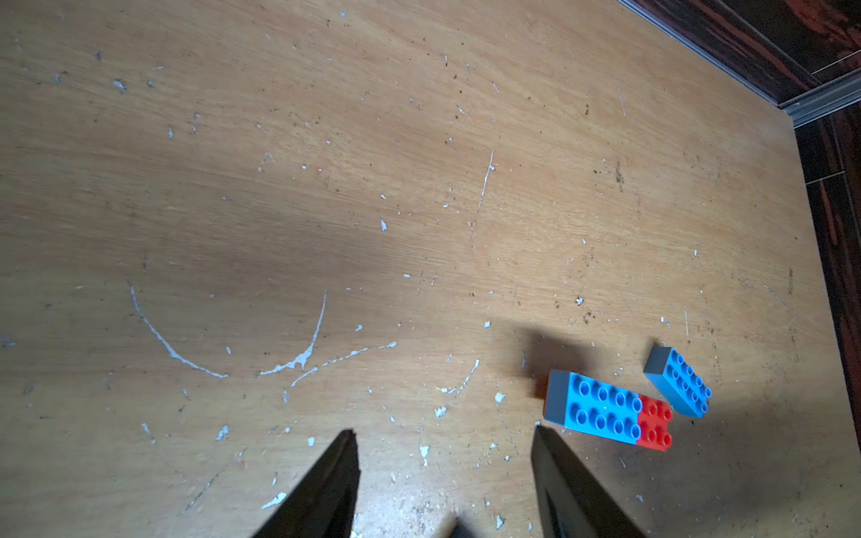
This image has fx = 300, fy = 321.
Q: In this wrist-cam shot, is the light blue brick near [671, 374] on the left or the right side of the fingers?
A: Right
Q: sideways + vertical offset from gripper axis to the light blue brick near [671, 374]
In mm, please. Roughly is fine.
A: Right: 220mm, down: 123mm
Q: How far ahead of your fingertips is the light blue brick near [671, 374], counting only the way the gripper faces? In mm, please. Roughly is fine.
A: 152mm
